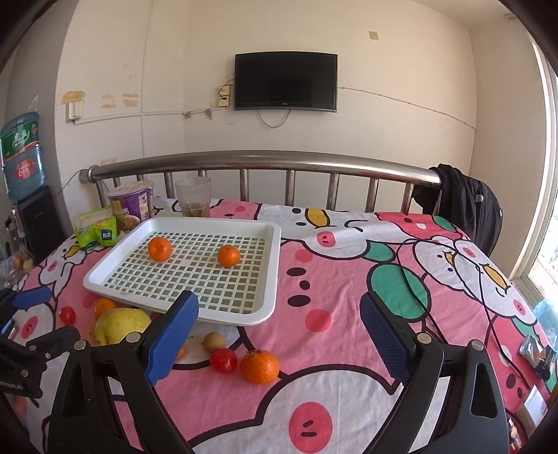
Locate a red tomato and estimate the distance from the camera (inches).
Answer:
(223, 360), 7.3 inches
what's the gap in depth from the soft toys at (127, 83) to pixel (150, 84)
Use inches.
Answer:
not in frame
Depth of pixel (364, 239) from the viewer in inches?
Answer:
17.9
At which pixel can you see a tangerine, and how far away, in inches?
Answer:
(259, 366), 6.8 inches
Find the white slotted tray. Give the pixel, then the depth in inches.
Answer:
(268, 279), 11.2 inches
What's the depth to pixel (260, 94) in inches?
Answer:
52.0
